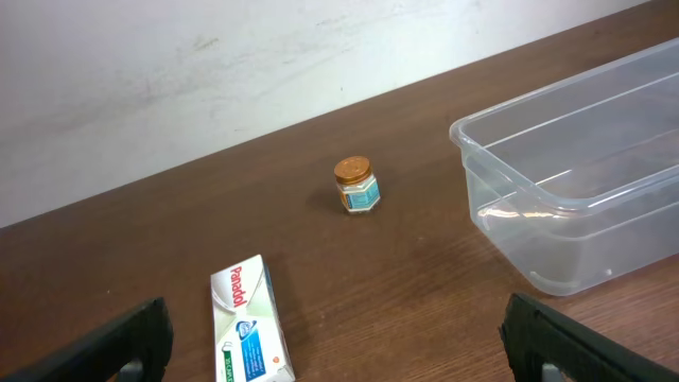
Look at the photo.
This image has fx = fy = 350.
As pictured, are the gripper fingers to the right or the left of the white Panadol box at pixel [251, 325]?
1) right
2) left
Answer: 1)
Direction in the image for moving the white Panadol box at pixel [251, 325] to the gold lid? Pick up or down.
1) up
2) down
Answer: 1)
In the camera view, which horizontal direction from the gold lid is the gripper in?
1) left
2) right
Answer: 1)
